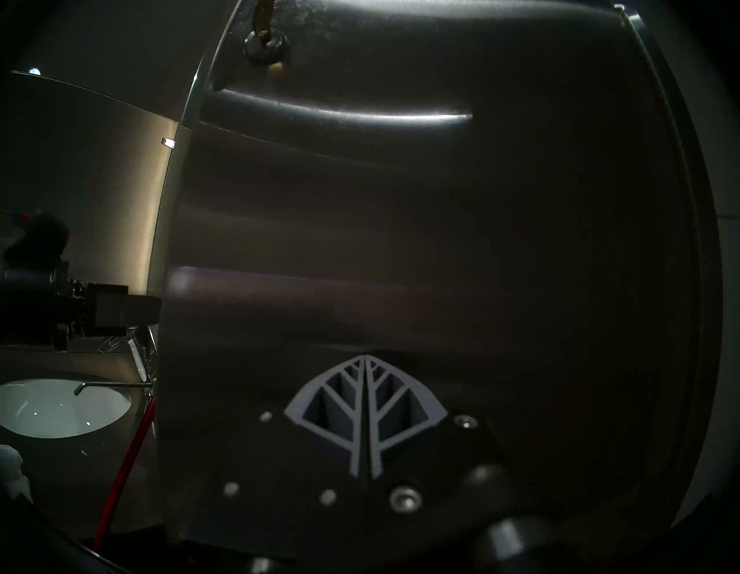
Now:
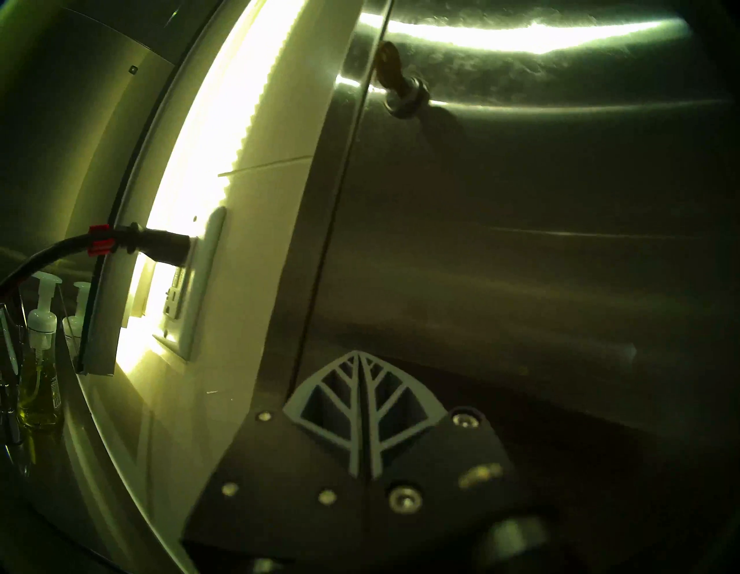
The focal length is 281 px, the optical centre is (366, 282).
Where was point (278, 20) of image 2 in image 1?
hidden
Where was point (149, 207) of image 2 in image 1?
hidden
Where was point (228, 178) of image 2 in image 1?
hidden
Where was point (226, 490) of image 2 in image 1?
on the gripper
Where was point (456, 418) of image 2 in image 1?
on the gripper
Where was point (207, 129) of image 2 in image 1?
hidden
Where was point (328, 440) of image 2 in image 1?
on the gripper
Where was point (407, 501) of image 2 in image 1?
on the gripper
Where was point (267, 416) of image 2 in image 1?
on the gripper
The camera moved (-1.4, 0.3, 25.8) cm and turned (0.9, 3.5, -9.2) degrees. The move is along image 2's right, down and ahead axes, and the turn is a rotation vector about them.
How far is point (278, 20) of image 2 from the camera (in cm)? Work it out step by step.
Match in image 1: hidden, so can't triangulate
Estimated depth ~ 27.0 cm
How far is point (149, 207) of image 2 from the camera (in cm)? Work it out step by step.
Match in image 1: hidden, so can't triangulate
Estimated depth ~ 22.9 cm
